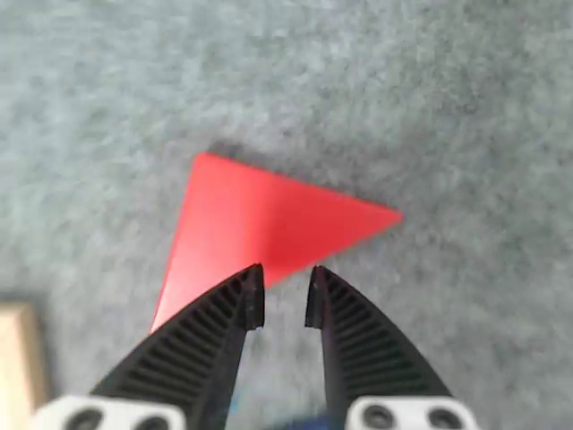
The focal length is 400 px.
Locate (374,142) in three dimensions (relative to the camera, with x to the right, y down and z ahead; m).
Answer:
(0.026, -0.024, 0.134)

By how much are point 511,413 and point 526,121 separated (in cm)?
10.7

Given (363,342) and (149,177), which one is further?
(149,177)

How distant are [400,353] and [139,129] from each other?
105 millimetres

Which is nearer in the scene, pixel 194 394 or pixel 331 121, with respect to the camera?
pixel 194 394

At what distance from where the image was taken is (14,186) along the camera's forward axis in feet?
0.450

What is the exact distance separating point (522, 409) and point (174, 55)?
0.580 ft

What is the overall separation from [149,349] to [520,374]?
13.3 centimetres

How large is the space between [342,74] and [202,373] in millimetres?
97

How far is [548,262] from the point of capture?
0.463 feet

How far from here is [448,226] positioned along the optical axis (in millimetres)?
139

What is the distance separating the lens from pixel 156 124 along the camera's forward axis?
0.133m

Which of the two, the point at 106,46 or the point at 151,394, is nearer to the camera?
the point at 151,394

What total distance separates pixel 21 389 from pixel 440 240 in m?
0.154

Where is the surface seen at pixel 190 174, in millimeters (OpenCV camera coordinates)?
(-36, -14, 136)

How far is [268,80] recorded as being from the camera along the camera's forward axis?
0.130 m

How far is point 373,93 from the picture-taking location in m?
0.131

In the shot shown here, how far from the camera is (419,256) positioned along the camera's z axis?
0.463 feet

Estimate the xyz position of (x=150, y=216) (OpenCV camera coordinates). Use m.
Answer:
(-0.050, 0.000, 0.139)

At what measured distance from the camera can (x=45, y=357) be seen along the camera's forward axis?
0.148 metres

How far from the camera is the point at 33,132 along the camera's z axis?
134 millimetres
